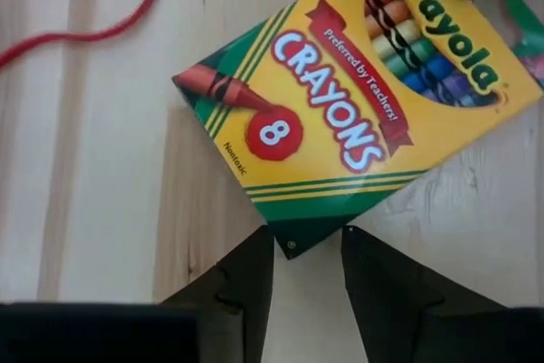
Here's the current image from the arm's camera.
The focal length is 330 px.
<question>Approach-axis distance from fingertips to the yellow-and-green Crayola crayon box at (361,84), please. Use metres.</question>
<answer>0.009 meters</answer>
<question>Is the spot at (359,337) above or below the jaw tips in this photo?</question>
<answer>Below</answer>
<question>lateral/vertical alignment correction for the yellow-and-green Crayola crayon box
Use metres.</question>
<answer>Right: 0.015 meters; up: 0.048 meters</answer>
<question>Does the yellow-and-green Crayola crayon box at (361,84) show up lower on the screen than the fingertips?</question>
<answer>No</answer>
